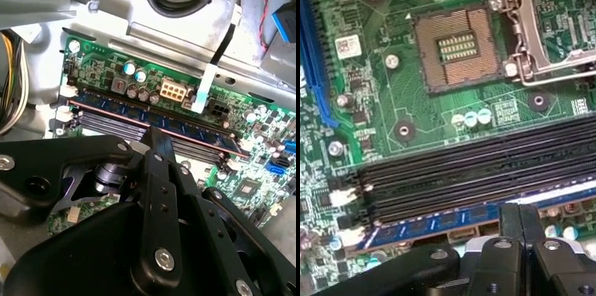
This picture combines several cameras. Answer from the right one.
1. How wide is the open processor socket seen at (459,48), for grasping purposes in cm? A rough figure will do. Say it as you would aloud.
four centimetres
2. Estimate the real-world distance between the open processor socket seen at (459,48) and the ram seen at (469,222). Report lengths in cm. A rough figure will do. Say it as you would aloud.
nine centimetres
